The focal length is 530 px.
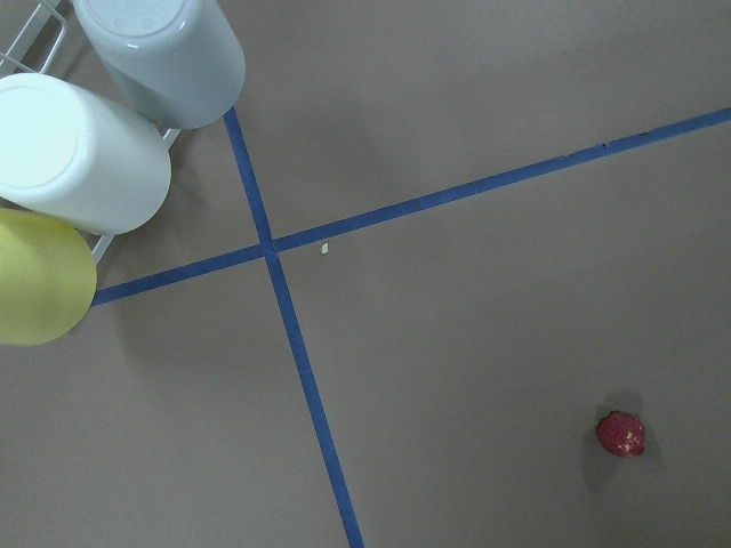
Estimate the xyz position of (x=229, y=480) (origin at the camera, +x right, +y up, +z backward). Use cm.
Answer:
(-9.8, -14.5, -37.8)

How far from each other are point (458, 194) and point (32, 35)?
33.0cm

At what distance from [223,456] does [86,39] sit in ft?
1.050

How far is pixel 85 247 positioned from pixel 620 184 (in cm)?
37.3

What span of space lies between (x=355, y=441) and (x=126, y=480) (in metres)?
0.164

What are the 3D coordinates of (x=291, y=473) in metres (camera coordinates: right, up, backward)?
(-0.053, -0.141, -0.380)

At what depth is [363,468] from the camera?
0.383 meters

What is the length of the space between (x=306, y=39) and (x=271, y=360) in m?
0.241

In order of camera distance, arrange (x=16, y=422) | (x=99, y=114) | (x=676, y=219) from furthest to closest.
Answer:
(x=676, y=219) → (x=16, y=422) → (x=99, y=114)

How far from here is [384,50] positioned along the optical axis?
40.3 cm

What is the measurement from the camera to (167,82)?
0.888 feet

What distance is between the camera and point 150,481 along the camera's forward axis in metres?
0.375

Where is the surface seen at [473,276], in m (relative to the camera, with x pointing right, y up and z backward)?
(0.080, 0.000, -0.395)

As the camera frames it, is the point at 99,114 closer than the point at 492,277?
Yes

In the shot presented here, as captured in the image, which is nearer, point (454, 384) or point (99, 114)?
point (99, 114)

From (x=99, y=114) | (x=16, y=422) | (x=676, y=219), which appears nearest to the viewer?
(x=99, y=114)

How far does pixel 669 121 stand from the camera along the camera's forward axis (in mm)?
410

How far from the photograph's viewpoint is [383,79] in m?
0.402

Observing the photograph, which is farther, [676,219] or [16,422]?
[676,219]

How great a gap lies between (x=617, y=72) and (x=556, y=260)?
6.13 inches

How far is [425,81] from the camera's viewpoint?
40.3 cm

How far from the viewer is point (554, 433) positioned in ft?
1.283

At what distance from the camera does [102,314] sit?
1.249ft
